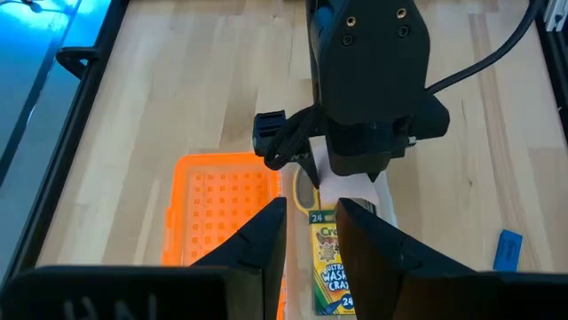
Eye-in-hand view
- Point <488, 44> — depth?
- Approximately 0.436 m.
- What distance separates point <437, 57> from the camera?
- Around 0.439 m.
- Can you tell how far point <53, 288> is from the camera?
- Somewhere near 0.035 m.
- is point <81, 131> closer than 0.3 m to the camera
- No.
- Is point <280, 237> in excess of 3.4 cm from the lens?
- Yes.
